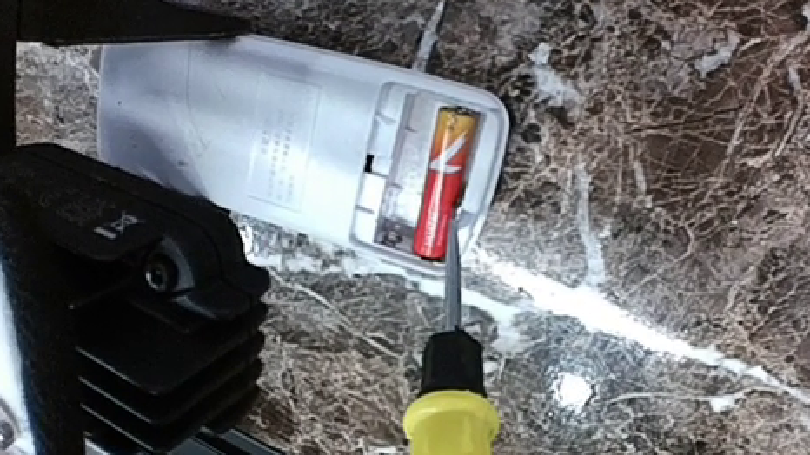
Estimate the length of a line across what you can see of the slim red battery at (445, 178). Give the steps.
True size ≈ 4.3 cm
Endpoints: (431, 260), (459, 108)
Size in the image = √((459 - 431)² + (260 - 108)²) = 155 px
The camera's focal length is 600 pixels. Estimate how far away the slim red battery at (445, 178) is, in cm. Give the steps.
Distance from the camera = focal length · true size / size in the image = 600 · 4.3 / 155 = 16.6 cm
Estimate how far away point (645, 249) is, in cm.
16.7
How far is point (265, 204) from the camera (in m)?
0.171
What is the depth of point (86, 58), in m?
0.183
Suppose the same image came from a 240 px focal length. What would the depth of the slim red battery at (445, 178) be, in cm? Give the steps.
Distance from the camera = focal length · true size / size in the image = 240 · 4.3 / 155 = 6.7 cm
